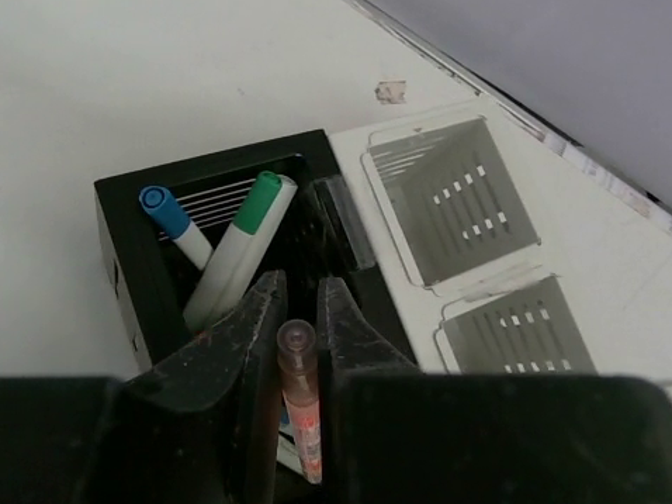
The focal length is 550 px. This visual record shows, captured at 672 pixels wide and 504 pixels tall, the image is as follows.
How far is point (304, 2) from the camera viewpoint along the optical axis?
0.435m

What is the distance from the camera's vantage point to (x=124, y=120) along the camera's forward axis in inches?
14.19

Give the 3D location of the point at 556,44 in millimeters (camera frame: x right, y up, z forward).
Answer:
(180, 169, 444)

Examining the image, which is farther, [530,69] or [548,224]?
[530,69]

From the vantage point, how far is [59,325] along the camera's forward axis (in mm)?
318

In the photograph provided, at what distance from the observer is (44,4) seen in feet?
1.181

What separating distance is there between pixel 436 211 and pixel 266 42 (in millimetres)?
185

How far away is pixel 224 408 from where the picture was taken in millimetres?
66

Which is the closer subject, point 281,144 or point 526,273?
point 281,144

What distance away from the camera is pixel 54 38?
1.172ft

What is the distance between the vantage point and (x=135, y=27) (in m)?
0.379

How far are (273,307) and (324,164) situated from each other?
0.485 feet

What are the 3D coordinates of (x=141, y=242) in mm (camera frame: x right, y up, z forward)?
(-78, 4, 220)

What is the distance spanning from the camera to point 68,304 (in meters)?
0.322

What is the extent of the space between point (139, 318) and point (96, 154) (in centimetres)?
17.9

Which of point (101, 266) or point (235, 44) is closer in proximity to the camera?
point (101, 266)

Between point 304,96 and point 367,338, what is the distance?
0.342 metres

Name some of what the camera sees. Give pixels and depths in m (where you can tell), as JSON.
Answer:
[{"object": "blue-capped pen", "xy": [166, 218], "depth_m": 0.226}, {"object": "red pen", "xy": [300, 404], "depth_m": 0.138}, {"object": "green-capped marker", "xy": [253, 214], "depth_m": 0.259}, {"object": "black mesh box", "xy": [117, 252]}]
